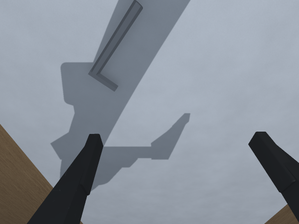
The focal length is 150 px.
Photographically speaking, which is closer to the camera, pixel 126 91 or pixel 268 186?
pixel 126 91

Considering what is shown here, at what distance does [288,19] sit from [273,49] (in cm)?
2.5

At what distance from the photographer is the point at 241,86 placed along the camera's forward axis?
0.170 m

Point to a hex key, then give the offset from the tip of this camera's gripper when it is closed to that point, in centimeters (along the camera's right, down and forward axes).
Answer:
(114, 44), offset (-5.1, -8.1, 2.8)

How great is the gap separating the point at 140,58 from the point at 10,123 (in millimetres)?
204

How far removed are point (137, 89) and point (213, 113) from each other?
101 millimetres

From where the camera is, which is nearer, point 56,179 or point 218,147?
point 218,147

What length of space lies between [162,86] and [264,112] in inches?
5.24

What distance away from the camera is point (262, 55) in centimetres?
14.9

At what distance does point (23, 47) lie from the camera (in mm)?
149

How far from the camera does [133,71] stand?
0.161 metres

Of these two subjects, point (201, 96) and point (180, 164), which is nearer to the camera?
point (201, 96)

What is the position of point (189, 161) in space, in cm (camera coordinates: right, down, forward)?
(6.6, 8.3, 25.4)

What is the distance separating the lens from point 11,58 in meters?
0.155

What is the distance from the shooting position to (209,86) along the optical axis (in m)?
0.171

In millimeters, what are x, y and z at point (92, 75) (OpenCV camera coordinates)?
(-59, -37, 157)

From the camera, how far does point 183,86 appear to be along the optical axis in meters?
0.171

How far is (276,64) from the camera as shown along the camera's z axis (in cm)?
15.4
